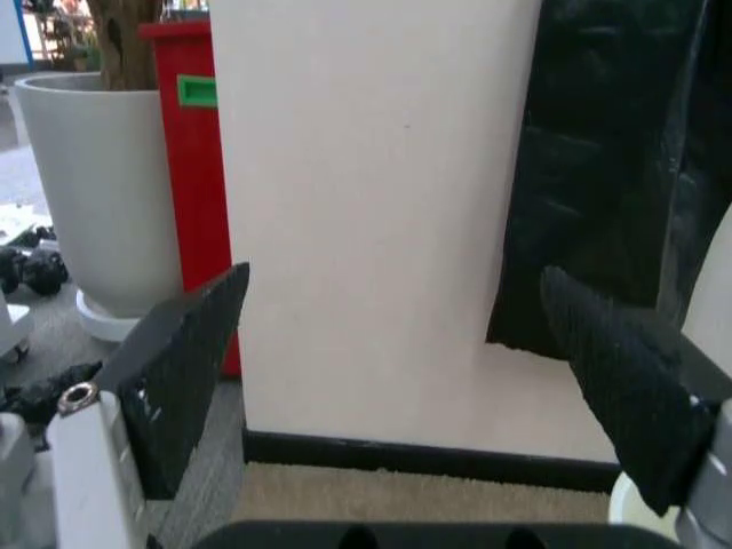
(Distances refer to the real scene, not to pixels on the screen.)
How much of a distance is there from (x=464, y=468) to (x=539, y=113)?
19.93 inches

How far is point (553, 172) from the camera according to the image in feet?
1.561

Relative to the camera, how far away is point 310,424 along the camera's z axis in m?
0.718

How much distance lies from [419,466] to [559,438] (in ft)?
0.873

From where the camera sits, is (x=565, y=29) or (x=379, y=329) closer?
(x=565, y=29)

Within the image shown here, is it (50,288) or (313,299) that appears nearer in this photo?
(313,299)

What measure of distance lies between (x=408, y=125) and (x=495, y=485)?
0.539 metres

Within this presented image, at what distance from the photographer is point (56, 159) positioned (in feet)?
2.455

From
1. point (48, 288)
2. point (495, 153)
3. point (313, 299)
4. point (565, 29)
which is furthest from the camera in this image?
point (48, 288)

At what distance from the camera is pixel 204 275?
715mm

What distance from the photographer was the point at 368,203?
564 mm

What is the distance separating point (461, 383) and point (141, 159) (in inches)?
28.90

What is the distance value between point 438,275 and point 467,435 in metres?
0.263

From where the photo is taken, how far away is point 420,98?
51.2 cm

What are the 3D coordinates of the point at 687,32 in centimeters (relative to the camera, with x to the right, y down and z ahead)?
(36.9, -20.6, 41.5)

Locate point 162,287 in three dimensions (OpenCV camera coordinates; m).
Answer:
(-0.483, 0.022, 0.886)

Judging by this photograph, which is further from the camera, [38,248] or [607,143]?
[38,248]

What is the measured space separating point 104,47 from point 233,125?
459mm

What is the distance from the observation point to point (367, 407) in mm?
693

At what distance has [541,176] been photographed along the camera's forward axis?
0.480 m

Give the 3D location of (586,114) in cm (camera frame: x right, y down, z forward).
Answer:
(27.7, -14.9, 45.4)

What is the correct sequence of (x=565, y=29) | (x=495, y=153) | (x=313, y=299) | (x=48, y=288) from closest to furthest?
(x=565, y=29) → (x=495, y=153) → (x=313, y=299) → (x=48, y=288)

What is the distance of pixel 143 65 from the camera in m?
0.780
